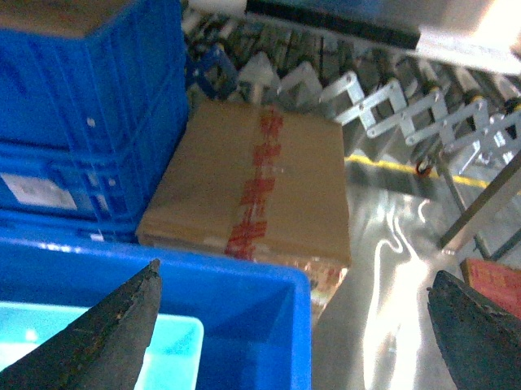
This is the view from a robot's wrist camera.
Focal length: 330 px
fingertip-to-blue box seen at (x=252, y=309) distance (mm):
293
